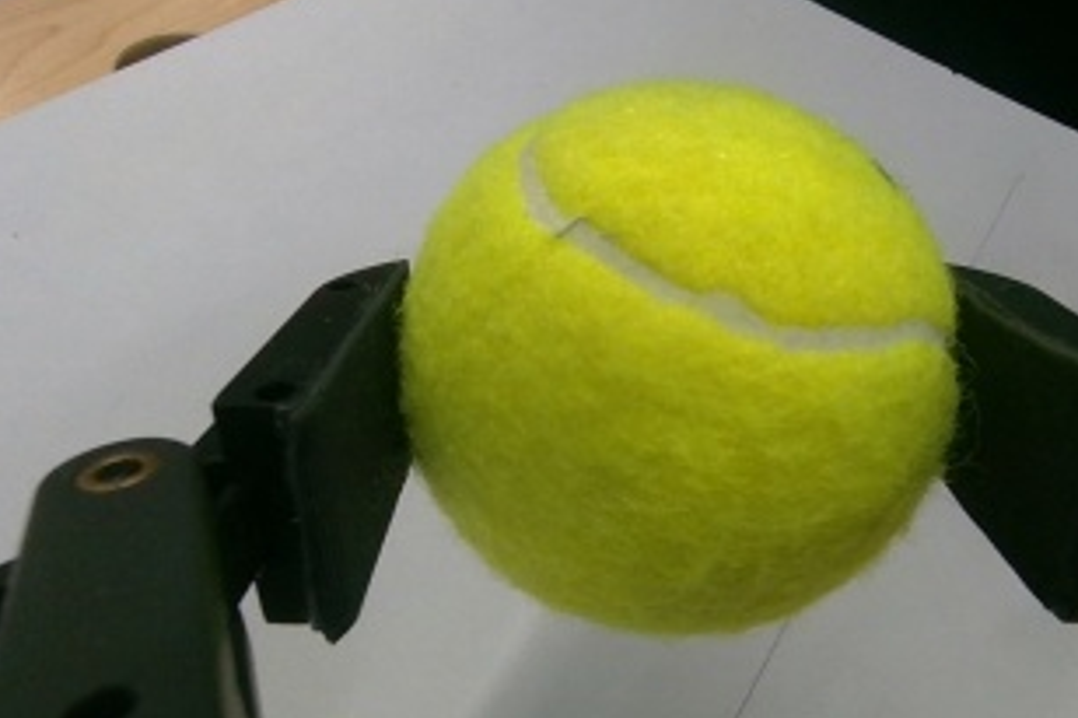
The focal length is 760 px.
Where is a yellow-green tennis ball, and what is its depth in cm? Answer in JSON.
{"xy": [677, 306], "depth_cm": 7.5}
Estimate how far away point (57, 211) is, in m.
0.24
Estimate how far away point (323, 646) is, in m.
0.18
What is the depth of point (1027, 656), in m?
0.21
